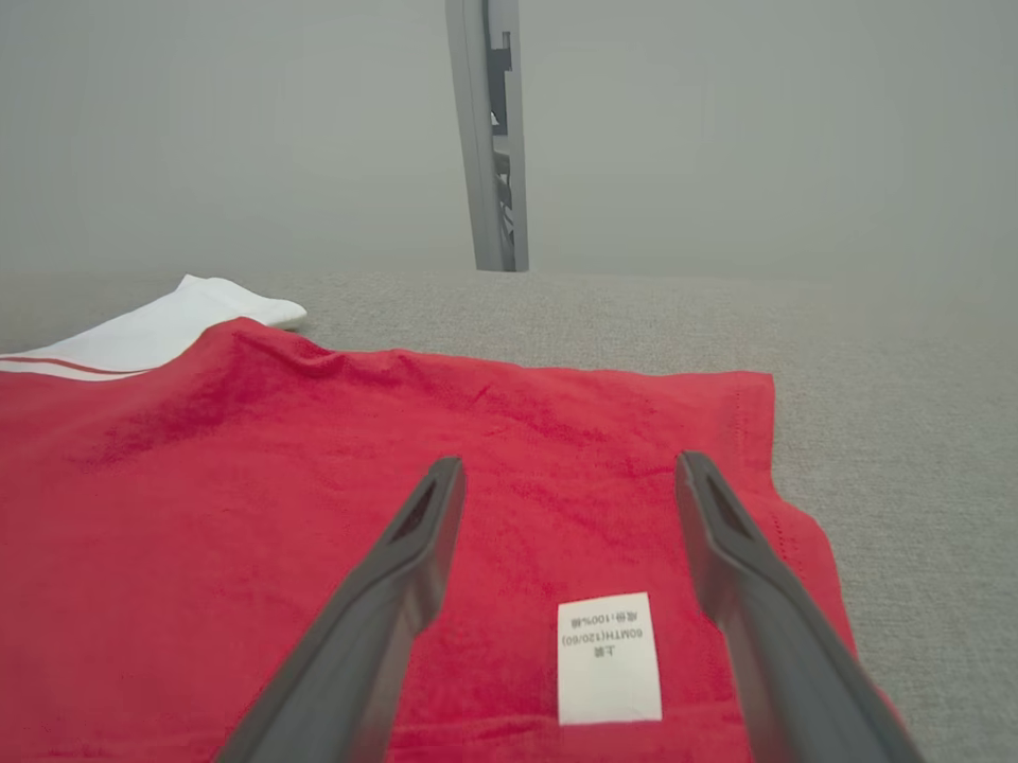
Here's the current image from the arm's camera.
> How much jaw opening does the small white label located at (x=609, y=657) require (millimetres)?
I'd put it at 26 mm.
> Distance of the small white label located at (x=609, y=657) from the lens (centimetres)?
13.7 cm from the camera.
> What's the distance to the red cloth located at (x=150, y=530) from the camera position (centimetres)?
Maybe 18.8 cm.
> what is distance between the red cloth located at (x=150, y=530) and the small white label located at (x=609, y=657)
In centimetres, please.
It's about 17.0 cm.
